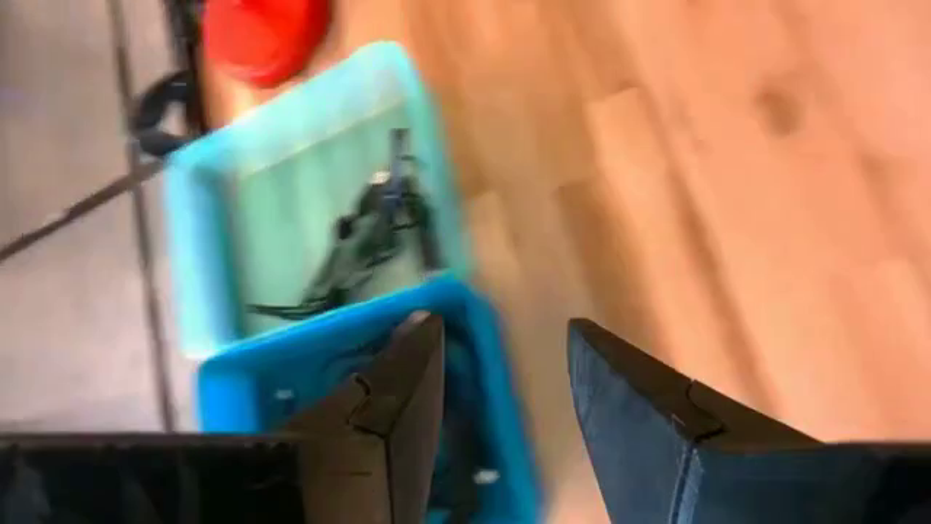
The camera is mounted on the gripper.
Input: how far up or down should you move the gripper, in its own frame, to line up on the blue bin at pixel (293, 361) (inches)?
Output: 6.7 inches down
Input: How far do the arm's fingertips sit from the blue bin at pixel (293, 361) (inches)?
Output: 14.4 inches
